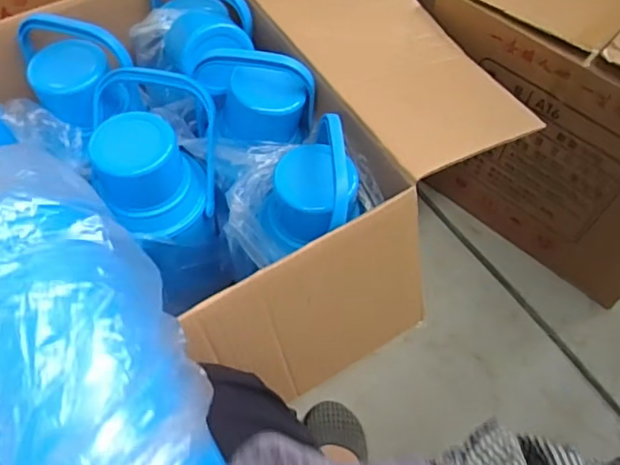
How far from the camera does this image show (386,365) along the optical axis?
100.1cm

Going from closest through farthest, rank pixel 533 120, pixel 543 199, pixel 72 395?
pixel 72 395 → pixel 533 120 → pixel 543 199

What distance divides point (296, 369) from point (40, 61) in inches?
20.67

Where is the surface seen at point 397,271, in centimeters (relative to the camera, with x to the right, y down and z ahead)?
(11.3, 4.9, 71.6)

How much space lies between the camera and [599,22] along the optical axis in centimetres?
77.2

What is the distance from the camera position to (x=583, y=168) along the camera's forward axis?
2.804ft

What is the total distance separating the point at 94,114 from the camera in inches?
30.06

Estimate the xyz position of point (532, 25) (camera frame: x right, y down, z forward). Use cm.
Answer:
(32.0, -29.5, 78.0)

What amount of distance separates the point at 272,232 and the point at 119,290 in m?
0.34

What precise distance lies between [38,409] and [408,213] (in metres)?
0.43

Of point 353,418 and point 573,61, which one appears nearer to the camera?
point 573,61

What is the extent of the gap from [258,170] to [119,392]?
1.400 feet

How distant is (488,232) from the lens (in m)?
1.08

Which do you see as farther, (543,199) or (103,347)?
(543,199)

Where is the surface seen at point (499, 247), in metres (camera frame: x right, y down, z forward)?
(0.367, 0.030, 1.071)

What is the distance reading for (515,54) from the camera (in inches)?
32.05

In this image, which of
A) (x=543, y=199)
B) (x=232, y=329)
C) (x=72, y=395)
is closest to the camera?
(x=72, y=395)

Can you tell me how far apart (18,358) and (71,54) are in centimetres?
54.5

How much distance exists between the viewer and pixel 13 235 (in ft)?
1.26

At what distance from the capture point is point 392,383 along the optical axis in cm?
99.2

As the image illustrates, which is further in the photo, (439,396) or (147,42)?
(439,396)

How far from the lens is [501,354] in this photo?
1.01 m

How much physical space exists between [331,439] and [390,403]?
0.16 m
